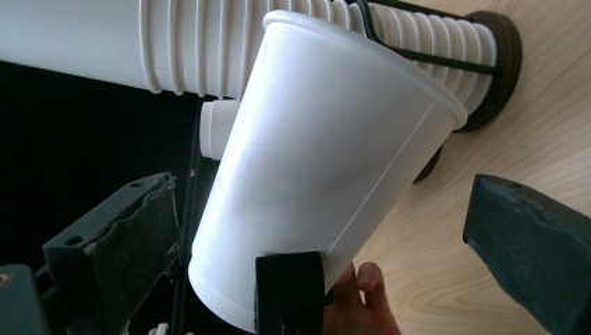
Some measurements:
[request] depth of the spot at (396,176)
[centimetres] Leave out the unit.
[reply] 10.1
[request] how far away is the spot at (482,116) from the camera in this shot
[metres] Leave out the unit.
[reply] 0.255
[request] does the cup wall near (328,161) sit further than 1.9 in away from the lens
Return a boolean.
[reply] True
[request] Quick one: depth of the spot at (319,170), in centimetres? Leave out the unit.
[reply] 9.7
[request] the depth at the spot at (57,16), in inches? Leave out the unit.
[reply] 7.3
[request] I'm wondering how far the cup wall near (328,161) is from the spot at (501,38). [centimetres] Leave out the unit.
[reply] 23.2
